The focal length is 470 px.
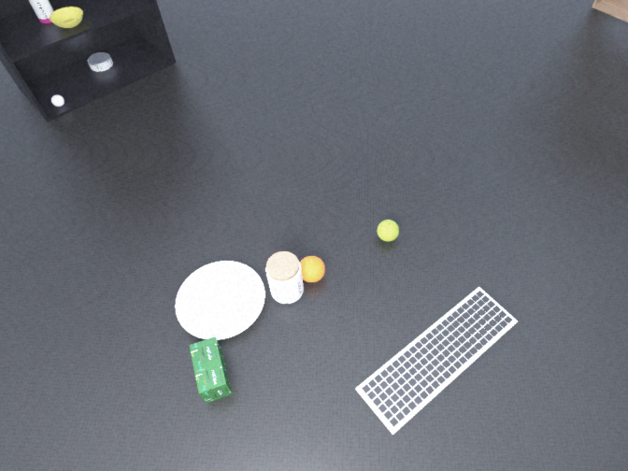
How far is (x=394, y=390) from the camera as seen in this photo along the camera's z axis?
1078mm

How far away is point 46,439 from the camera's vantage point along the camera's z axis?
42.25 inches

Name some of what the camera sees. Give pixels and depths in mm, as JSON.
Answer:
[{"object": "keyboard", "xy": [435, 359], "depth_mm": 1115}, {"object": "plate", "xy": [220, 300], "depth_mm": 1252}, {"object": "box", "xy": [210, 370], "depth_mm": 1069}, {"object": "jar", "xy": [284, 277], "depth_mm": 1137}]

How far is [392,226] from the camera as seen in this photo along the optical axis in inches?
51.35

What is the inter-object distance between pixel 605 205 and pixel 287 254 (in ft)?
3.271

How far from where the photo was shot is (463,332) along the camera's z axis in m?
1.152

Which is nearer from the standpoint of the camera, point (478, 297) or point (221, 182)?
point (478, 297)

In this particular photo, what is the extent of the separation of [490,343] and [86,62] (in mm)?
1810

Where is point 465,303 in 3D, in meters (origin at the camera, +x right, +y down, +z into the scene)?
(0.398, 0.178, 1.198)

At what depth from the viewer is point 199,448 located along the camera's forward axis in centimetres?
104.4

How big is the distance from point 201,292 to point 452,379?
2.240ft

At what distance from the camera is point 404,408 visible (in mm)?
1052

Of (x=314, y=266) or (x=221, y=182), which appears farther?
(x=221, y=182)

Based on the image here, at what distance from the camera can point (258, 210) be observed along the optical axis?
1.431m

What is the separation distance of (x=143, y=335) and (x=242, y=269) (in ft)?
0.978

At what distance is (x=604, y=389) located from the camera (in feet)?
3.506

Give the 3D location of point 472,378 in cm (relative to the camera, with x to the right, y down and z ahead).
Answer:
(38.1, 34.6, 110.0)

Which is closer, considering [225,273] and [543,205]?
[225,273]
